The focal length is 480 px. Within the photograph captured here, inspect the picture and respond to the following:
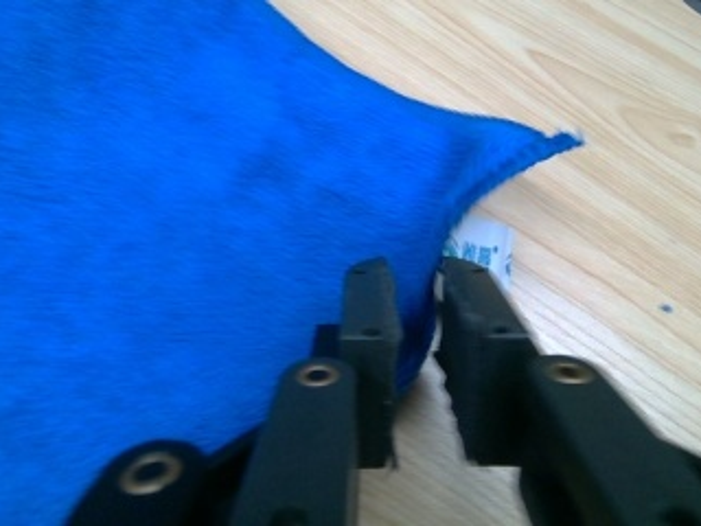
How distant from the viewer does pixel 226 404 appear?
93 millimetres

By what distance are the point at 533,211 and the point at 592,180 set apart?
26mm

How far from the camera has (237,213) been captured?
11.4 cm

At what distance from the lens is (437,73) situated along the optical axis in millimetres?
162

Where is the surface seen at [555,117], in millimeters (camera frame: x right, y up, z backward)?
(70, 50, -159)

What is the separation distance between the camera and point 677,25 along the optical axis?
187 mm

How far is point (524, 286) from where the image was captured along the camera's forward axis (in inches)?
5.19

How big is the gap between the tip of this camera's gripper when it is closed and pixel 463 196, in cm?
2.9

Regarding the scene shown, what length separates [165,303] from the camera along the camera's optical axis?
0.10 metres

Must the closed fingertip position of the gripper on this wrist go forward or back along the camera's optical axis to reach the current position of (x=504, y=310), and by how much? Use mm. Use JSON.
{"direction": "back", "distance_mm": 34}

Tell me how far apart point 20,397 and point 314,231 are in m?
0.07

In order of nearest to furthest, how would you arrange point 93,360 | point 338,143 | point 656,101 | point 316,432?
1. point 316,432
2. point 93,360
3. point 338,143
4. point 656,101

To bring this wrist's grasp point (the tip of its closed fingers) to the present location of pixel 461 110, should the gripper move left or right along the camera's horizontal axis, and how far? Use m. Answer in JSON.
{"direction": "right", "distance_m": 0.023}

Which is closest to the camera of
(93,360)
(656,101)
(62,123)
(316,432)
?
(316,432)

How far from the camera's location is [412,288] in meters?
0.11

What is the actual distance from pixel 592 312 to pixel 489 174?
51 millimetres

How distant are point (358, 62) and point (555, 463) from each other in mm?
140

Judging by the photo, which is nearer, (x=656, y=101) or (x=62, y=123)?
(x=62, y=123)

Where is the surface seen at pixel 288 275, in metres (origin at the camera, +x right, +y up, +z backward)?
(-0.014, -0.003, -0.107)

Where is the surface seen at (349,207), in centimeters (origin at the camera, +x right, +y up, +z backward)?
(0.0, 1.4, -12.2)

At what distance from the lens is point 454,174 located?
129 mm

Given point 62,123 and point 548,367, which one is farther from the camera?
point 62,123

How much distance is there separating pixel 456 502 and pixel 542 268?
6.7cm

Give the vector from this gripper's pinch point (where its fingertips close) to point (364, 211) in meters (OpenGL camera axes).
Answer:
(-0.011, 0.022, -0.010)

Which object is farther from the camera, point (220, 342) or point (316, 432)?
point (220, 342)

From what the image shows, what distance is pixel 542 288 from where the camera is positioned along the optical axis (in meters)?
0.13

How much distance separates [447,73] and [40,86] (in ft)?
0.40
